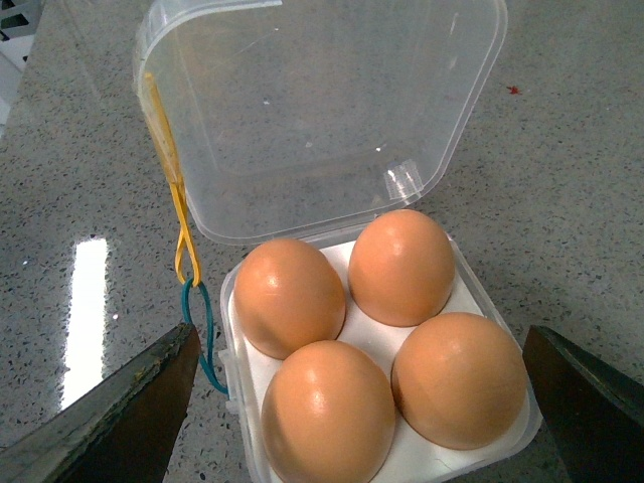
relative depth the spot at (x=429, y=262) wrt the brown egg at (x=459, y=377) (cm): 3
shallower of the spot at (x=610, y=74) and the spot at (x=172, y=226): spot at (x=172, y=226)
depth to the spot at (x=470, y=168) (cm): 26
